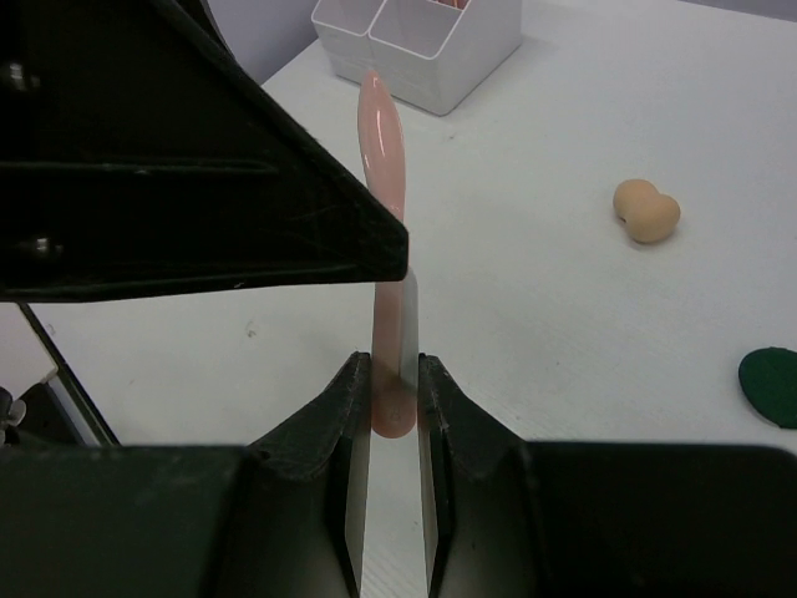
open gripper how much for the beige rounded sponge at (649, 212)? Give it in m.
I'd say 0.051 m.
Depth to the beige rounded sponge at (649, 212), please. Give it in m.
Around 0.359 m.
